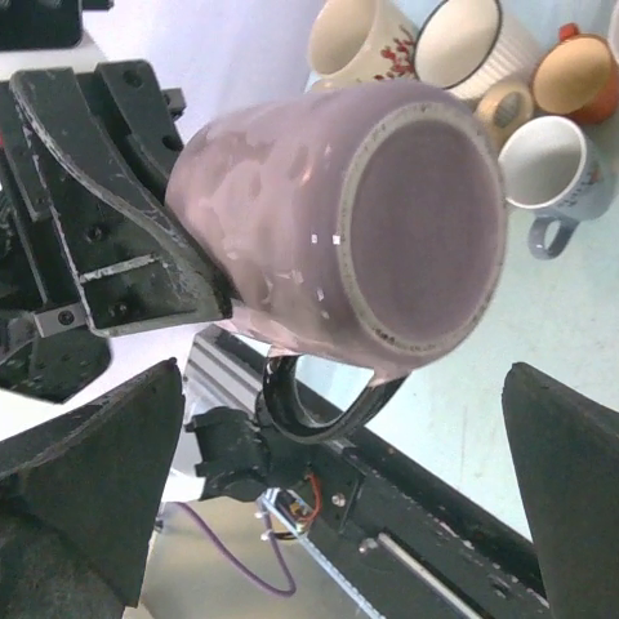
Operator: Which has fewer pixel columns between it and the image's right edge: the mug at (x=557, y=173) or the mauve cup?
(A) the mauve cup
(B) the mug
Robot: (B)
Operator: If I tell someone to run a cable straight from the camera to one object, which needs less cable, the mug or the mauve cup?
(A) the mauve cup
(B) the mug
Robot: (A)
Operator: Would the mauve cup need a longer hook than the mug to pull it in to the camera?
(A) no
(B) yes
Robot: (A)
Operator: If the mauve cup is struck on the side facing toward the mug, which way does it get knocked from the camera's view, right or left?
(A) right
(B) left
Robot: (B)
